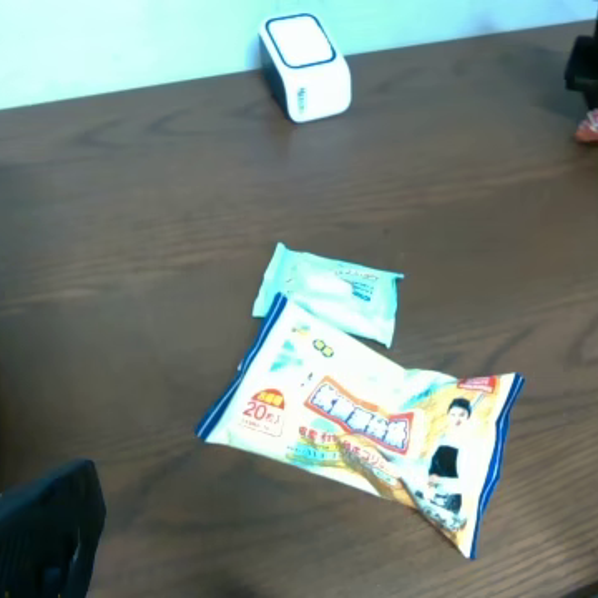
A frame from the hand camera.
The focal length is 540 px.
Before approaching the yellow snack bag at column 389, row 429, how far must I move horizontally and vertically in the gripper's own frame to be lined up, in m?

0.026m right, 0.200m down.

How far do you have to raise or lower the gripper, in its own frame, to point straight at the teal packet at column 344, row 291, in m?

0.147m down.

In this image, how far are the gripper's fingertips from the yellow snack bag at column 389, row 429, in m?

0.327m.

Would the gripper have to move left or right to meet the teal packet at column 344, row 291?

Left.

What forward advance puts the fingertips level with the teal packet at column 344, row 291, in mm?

393mm.

